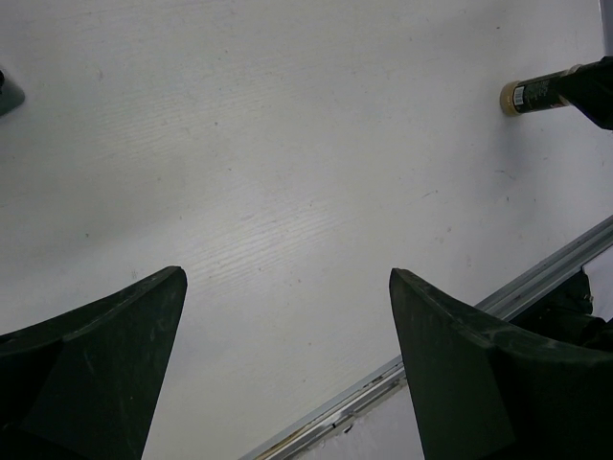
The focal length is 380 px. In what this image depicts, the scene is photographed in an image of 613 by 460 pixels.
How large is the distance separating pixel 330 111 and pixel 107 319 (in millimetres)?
301

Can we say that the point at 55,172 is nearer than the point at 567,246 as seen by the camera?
Yes

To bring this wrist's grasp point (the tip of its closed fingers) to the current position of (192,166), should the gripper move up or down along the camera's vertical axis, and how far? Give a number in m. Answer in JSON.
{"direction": "up", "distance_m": 0.072}

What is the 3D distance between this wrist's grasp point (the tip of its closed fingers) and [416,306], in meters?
0.054

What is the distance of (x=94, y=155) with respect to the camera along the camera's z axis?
0.277 metres

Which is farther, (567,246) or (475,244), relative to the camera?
(567,246)

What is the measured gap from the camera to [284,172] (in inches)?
13.35

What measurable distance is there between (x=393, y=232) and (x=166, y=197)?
227 millimetres

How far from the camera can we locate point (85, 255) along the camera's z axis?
28.2cm

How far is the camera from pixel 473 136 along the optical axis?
0.426 meters

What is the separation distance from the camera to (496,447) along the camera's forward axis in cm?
7.2

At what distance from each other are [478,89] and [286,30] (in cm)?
23.4

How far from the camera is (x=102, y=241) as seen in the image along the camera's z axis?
28.5 centimetres

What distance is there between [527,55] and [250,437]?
52.7 cm

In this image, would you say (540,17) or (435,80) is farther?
(540,17)

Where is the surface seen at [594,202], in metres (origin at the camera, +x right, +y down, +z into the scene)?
(0.424, -0.045, 0.534)

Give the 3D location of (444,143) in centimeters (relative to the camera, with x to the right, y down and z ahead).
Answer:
(15.9, -9.9, 41.0)

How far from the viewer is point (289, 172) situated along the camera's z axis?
1.118 ft

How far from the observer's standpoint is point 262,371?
0.352 m

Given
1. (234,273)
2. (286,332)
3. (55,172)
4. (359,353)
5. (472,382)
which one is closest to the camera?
(472,382)

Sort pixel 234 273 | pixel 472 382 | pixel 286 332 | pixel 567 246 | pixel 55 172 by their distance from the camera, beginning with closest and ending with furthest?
pixel 472 382 < pixel 55 172 < pixel 234 273 < pixel 286 332 < pixel 567 246

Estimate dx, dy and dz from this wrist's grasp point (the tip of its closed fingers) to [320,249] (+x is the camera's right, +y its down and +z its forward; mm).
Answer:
(26, -1, 213)

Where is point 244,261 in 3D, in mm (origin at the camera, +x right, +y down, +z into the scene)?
(-48, 24, 333)

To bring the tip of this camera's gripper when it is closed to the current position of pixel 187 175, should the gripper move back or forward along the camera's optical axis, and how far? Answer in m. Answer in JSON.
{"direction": "forward", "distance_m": 0.155}

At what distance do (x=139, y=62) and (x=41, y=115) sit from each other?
0.078 meters

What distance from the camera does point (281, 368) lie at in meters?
0.359

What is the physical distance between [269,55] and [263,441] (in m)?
0.356
